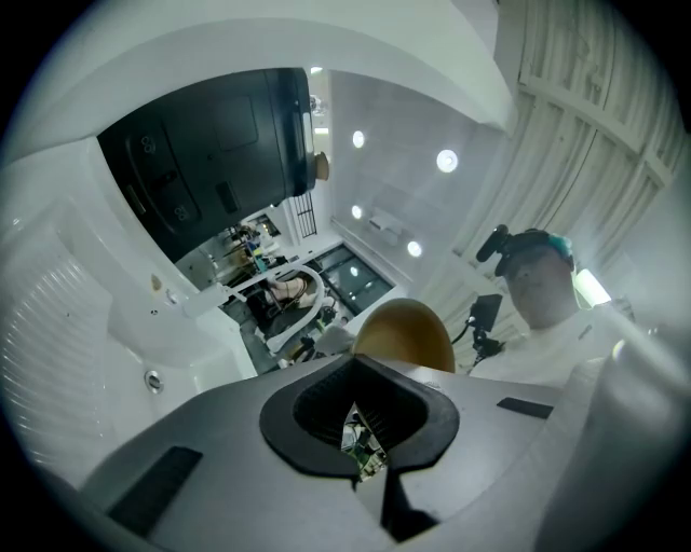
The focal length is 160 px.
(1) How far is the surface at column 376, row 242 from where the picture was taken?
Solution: Measured from the camera, the surface at column 376, row 242 is 5.778 meters away.
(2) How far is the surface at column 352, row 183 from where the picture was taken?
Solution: Measured from the camera, the surface at column 352, row 183 is 5.189 meters away.
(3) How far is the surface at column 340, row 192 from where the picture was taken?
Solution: Measured from the camera, the surface at column 340, row 192 is 5.925 meters away.
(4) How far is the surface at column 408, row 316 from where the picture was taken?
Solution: Measured from the camera, the surface at column 408, row 316 is 0.148 meters away.
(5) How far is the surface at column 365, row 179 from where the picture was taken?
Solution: Measured from the camera, the surface at column 365, row 179 is 4.635 meters away.
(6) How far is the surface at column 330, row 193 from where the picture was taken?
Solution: Measured from the camera, the surface at column 330, row 193 is 6.182 meters away.
